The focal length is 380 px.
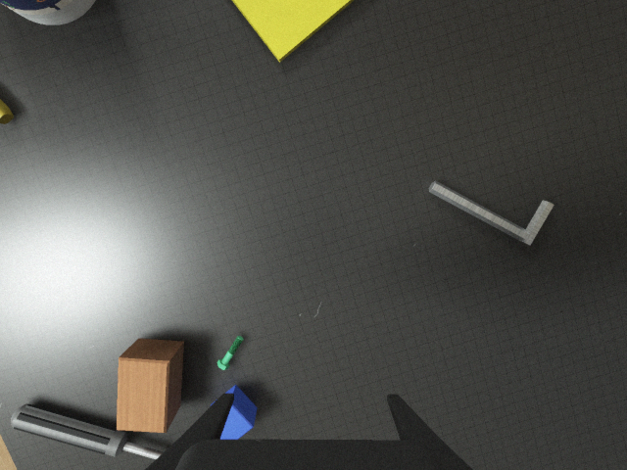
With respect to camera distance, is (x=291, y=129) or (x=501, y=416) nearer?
(x=291, y=129)

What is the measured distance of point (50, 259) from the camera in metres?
0.256

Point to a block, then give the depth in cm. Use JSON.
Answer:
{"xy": [149, 385], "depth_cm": 23.7}

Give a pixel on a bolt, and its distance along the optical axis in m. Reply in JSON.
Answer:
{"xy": [230, 353], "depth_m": 0.264}

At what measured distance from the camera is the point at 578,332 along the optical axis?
27.9 cm

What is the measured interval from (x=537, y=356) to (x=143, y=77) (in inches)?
13.34

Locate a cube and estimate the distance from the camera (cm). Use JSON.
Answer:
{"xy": [239, 415], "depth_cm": 25.2}

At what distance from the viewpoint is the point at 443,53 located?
0.816 feet

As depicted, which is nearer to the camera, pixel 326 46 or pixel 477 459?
pixel 326 46

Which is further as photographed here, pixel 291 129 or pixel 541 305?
pixel 541 305

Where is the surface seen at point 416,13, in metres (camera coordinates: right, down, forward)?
(0.067, -0.144, 0.245)

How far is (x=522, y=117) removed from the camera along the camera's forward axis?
0.256 metres

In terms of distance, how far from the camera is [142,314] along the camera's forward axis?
0.866 feet

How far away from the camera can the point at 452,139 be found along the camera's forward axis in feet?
0.842

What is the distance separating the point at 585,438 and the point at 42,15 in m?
0.474

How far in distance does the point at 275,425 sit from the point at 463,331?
0.155 m

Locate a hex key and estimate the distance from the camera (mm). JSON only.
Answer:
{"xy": [492, 216], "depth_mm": 257}

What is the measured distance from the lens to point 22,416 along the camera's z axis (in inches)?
10.02

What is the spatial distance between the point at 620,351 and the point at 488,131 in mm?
195

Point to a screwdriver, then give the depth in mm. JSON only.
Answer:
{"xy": [76, 432], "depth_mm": 258}

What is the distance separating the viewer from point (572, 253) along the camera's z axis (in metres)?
0.271

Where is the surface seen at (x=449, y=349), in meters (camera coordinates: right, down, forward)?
(0.100, 0.084, 0.277)
